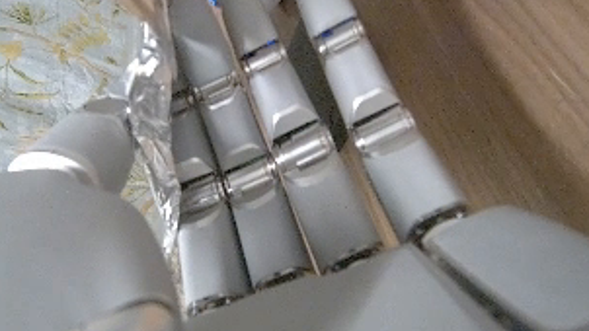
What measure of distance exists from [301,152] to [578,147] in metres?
0.16

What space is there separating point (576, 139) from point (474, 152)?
4.9 centimetres

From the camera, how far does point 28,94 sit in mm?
610

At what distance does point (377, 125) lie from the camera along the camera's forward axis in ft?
0.36

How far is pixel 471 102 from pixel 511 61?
1.08 inches

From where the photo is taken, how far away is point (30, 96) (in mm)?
609

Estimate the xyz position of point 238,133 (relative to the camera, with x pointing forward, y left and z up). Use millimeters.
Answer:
(116, 16, 8)

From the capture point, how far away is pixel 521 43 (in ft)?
0.77

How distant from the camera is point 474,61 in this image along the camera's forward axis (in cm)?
25.4

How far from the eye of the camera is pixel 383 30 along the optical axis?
312 mm

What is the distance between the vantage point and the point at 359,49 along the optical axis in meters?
0.12

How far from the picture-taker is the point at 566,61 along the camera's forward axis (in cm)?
21.6

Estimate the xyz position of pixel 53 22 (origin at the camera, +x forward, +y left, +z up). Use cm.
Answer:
(71.6, 42.8, 23.4)

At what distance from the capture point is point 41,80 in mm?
633

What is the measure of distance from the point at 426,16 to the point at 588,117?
4.22 inches

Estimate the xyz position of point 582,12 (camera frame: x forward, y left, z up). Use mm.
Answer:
(212, -123, 61)
